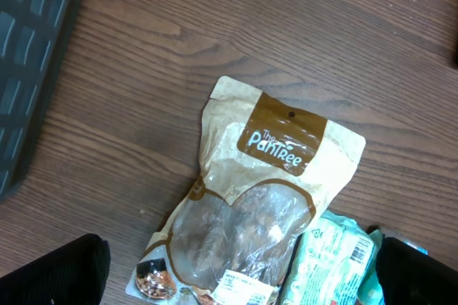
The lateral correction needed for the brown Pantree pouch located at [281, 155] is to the right.
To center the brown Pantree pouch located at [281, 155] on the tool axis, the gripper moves 3.9 cm to the right and 4.0 cm down.
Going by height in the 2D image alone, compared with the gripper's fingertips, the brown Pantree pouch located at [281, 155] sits higher.
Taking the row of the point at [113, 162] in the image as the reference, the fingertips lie below it.
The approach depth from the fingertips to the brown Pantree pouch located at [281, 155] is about 15.5 cm.
